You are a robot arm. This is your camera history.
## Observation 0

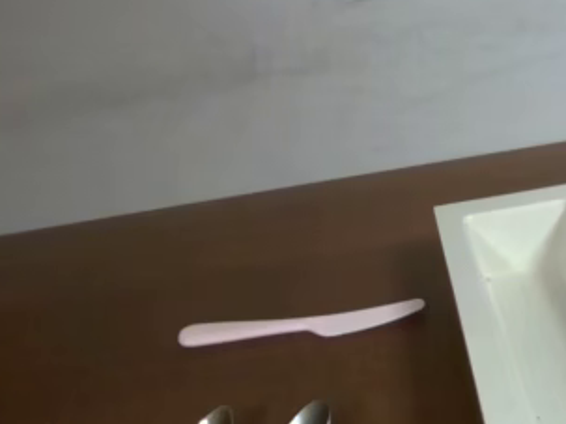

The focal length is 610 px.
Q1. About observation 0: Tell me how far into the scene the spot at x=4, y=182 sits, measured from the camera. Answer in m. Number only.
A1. 0.708

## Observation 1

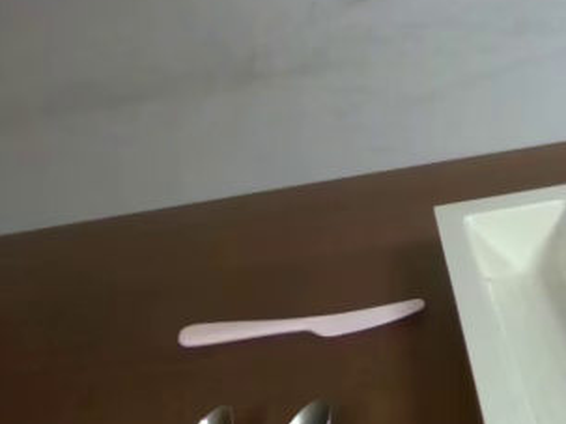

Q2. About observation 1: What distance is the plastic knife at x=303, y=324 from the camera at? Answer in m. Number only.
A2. 0.417

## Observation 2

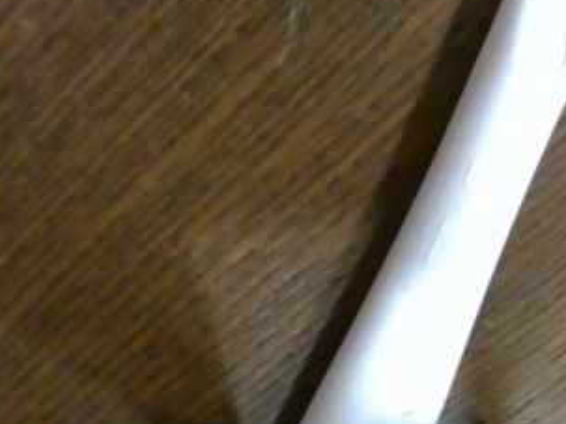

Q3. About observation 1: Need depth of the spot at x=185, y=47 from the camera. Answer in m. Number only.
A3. 0.610

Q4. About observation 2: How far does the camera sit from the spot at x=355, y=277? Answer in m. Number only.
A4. 0.085

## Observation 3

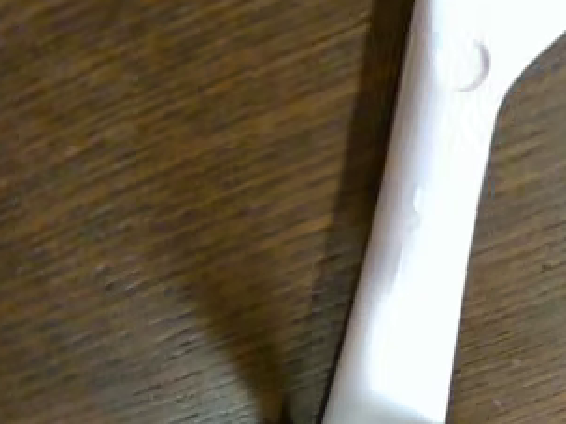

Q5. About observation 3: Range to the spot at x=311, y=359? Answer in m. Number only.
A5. 0.089

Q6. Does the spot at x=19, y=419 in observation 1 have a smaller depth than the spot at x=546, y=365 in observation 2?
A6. no

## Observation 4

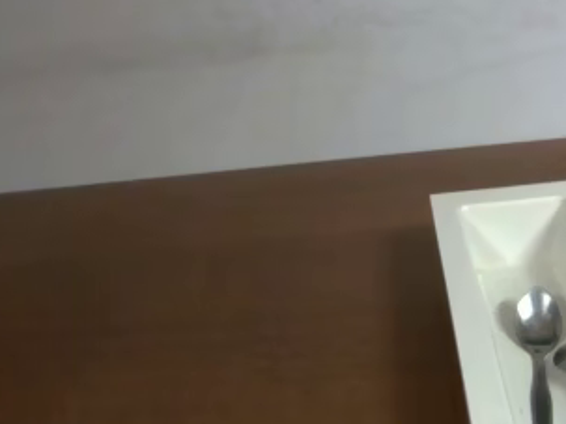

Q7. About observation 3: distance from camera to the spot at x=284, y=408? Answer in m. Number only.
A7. 0.092

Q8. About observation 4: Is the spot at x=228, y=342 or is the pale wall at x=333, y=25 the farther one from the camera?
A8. pale wall at x=333, y=25

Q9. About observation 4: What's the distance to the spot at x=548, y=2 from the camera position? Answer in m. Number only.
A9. 0.527

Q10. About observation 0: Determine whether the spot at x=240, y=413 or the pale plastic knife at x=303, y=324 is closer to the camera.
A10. spot at x=240, y=413

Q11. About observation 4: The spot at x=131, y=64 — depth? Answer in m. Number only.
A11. 0.632

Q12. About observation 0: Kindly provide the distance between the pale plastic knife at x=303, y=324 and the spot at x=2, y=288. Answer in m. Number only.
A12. 0.334

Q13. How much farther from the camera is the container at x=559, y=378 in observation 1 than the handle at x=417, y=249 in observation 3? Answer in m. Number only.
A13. 0.233

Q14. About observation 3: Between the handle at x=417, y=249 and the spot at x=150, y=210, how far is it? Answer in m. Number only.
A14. 0.035

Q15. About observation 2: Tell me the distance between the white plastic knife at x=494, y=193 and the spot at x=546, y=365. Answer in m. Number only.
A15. 0.031

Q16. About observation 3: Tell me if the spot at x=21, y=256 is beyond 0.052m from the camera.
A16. yes

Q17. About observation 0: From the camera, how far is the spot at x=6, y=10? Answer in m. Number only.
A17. 0.628

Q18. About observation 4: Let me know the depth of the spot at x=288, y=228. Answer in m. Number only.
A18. 0.522

